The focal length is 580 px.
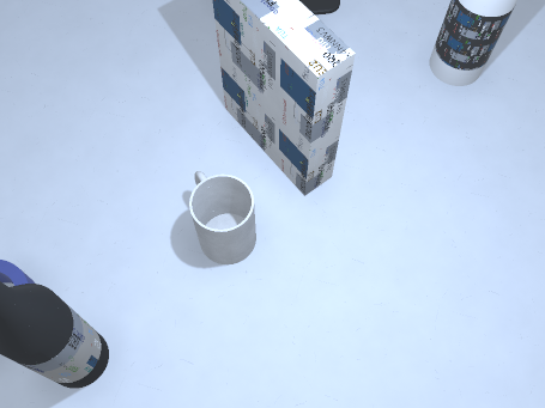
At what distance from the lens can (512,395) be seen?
73.2cm

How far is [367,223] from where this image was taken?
84.0cm

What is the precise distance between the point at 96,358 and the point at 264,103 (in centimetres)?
38.6

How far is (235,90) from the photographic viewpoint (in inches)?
33.17

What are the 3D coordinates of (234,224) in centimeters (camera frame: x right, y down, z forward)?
(-5.5, 2.9, 83.5)

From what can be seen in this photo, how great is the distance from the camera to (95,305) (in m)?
0.79

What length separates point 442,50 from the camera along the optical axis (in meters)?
0.91

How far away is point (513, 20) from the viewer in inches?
39.95

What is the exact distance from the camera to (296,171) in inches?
32.60

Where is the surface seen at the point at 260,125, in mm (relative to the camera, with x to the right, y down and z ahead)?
(-17, -113, 839)

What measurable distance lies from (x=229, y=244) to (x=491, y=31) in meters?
0.49

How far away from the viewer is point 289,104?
28.14 inches

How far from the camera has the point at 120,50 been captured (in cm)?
98.1

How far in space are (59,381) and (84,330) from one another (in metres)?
0.08

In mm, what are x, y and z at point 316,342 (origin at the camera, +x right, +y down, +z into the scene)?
(58, 183, 763)
